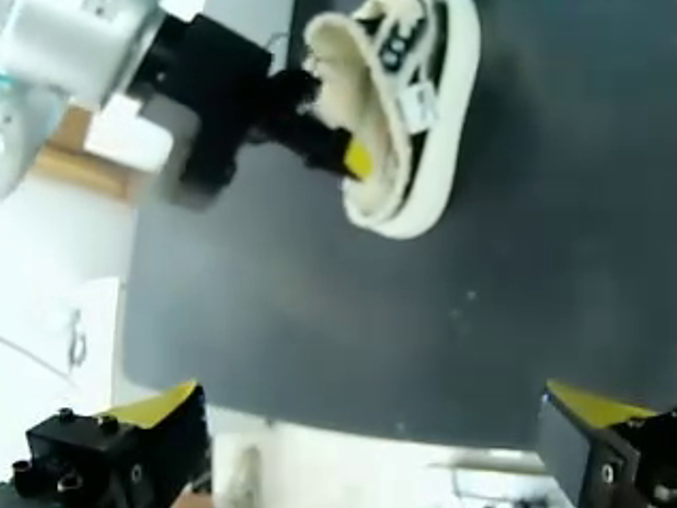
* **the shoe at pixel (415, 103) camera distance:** 32.1cm
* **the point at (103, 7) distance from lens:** 19.7cm
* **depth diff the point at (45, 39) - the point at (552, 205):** -10.2cm
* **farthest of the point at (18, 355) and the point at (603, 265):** the point at (18, 355)
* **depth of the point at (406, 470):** 110.9cm
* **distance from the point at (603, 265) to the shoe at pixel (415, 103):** 17.8cm
